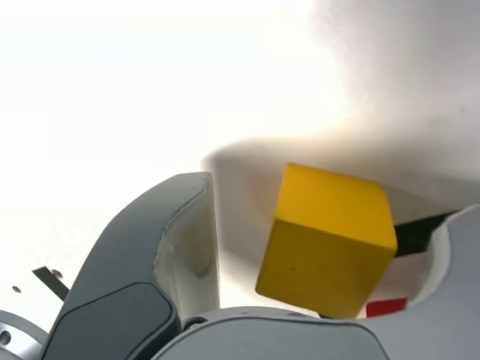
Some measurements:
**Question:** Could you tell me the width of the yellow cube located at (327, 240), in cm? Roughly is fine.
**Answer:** Approximately 4 centimetres.

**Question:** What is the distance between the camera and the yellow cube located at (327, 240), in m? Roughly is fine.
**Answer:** The camera is 0.11 metres from the yellow cube located at (327, 240).

